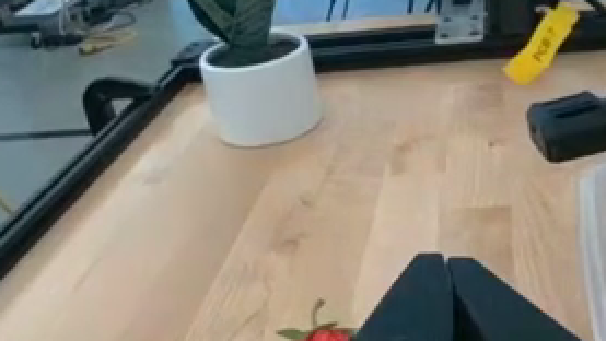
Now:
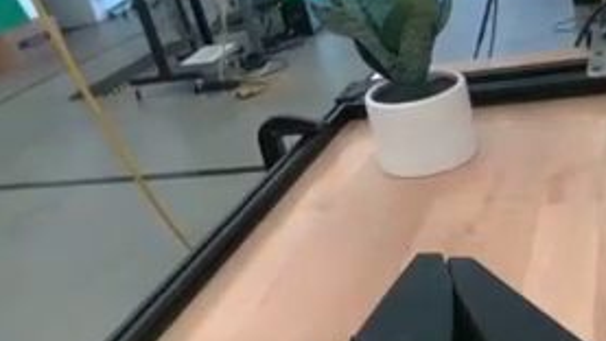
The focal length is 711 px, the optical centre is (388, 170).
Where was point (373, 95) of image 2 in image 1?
[208, 57]
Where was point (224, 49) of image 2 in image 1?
[64, 0]
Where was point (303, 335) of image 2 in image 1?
[120, 324]
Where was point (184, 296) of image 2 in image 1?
out of view
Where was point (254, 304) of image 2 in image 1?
[68, 290]
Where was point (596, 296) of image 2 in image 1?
hidden
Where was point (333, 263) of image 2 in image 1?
[160, 241]
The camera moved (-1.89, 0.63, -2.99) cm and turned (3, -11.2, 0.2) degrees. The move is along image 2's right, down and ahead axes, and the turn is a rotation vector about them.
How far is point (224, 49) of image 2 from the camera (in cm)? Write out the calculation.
In image 1: (64, 0)
Lens distortion: small
Without the rotation = (64, 0) rotated by (-3, 11.2, -0.2) degrees = (222, 49)
Disparity in x = 222 - 224 = -2 px, too small to triangulate
Depth: about 498.1 cm
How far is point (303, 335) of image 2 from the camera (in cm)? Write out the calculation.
In image 1: (120, 324)
Lens distortion: small
Without the rotation = (120, 324) rotated by (-3, 11.2, -0.2) degrees = (268, 355)
Disparity in x = 268 - 303 = -35 px
Pixels from centre = 268 - 388 = -120 px
Depth = (focal length * move right - pixels from centre * move ahead) / disparity = (711 * (-1.89) - (-120) * (-2.99)) / (-35) = (-1343.79 - 358.8) / (-35) = -1702.59 / (-35) = 48.6 cm
